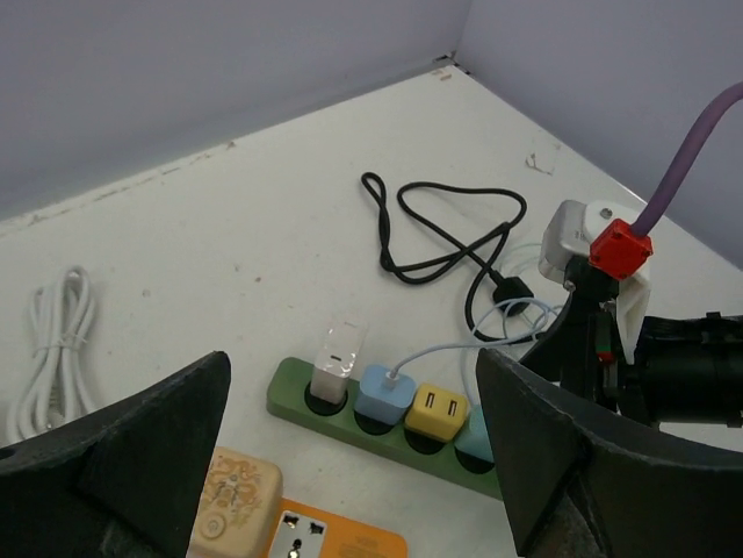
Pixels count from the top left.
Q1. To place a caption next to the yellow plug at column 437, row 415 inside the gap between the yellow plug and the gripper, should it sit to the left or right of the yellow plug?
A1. Left.

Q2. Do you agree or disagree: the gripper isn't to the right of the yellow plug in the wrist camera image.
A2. Agree.

